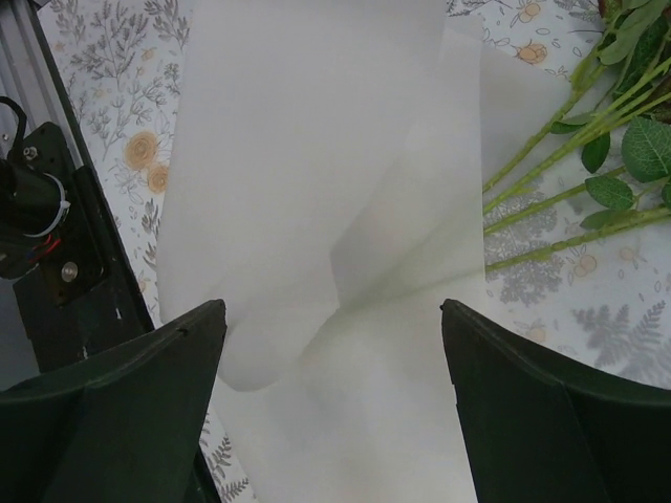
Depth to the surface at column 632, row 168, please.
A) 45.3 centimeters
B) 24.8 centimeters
B
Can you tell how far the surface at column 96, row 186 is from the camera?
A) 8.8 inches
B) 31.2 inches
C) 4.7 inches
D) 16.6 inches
D
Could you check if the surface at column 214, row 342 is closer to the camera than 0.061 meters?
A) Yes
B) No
B
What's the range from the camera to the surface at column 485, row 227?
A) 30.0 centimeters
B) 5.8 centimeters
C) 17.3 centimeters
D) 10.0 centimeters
A
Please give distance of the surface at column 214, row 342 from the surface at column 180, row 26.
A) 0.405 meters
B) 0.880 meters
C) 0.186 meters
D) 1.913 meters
A
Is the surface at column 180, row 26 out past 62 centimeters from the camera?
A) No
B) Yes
A
